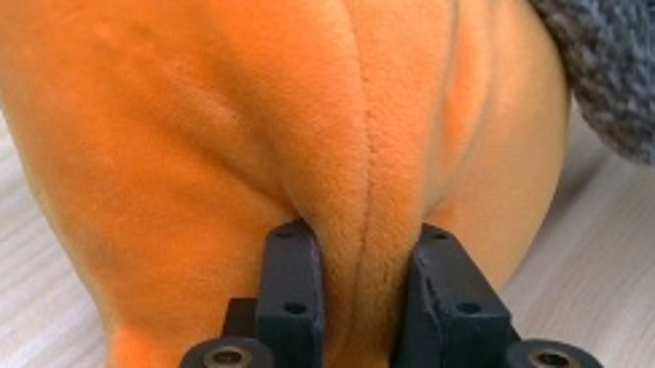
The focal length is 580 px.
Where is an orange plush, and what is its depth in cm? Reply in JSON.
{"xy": [261, 73], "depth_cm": 8.2}
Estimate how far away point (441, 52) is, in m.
0.10
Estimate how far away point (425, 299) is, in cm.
8.2
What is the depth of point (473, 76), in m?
0.11
